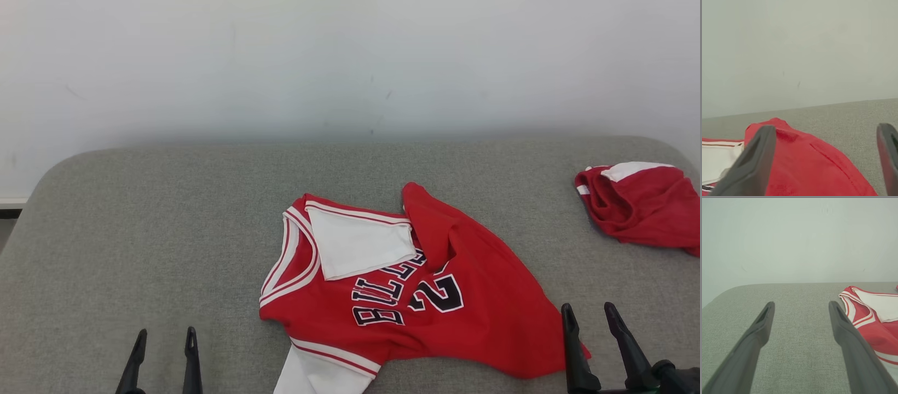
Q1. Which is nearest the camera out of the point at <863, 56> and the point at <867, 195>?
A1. Between the point at <863, 56> and the point at <867, 195>, the one more in the foreground is the point at <867, 195>.

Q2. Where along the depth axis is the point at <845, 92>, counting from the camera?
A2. Looking through the camera, the point at <845, 92> is about 65.1 centimeters away.

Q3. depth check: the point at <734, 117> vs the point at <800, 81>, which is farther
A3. Depth comparison of the point at <734, 117> and the point at <800, 81>: the farther is the point at <800, 81>.

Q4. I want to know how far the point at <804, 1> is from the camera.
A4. The photo places the point at <804, 1> at a depth of 59.8 centimeters.

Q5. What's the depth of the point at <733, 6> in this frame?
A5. From where the picture was taken, the point at <733, 6> is about 63.5 centimeters away.

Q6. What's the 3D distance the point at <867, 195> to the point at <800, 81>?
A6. A straight line from the point at <867, 195> to the point at <800, 81> would be 45.0 centimeters long.

